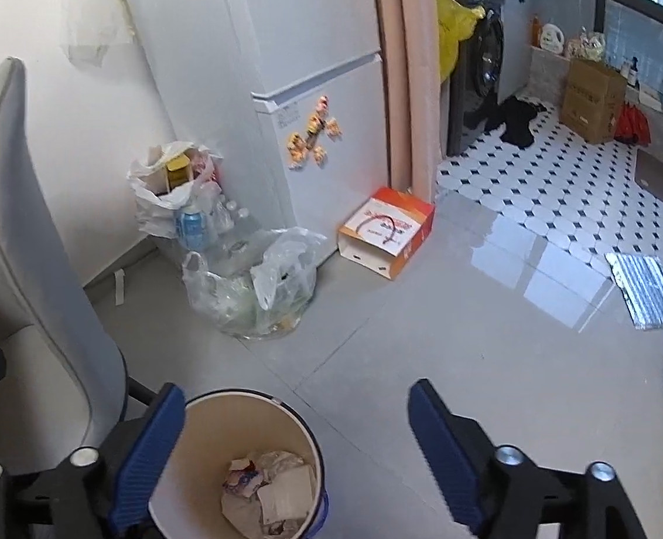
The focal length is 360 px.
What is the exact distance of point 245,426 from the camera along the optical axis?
0.511 m

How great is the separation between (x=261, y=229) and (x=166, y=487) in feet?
2.619

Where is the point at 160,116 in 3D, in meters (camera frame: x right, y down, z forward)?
(-0.555, -0.520, 1.024)

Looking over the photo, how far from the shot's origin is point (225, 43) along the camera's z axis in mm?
638

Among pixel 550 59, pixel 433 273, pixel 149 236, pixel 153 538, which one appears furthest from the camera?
pixel 550 59

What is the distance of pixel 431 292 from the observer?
104.4cm

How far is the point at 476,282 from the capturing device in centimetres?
105.3

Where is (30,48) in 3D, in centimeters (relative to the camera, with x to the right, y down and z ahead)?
(-80.0, -63.7, 58.5)

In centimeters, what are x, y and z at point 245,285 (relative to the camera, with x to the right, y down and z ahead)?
(-21.8, 4.1, 90.1)

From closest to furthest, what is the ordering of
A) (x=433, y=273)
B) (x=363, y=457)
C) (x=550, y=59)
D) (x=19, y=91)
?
(x=19, y=91), (x=363, y=457), (x=433, y=273), (x=550, y=59)

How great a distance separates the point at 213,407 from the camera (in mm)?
461

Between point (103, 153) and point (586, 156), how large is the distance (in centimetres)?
219.3

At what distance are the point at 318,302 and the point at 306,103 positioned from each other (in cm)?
55.7

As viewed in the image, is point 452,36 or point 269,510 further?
point 452,36

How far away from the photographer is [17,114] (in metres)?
0.255

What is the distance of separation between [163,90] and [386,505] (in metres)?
1.276

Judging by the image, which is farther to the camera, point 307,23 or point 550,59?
point 550,59

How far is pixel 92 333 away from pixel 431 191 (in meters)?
1.060

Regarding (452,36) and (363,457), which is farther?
(452,36)

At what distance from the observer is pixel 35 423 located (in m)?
0.391

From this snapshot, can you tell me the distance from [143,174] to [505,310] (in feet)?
3.793

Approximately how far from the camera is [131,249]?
1.205m

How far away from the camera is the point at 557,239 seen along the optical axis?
3.748 ft
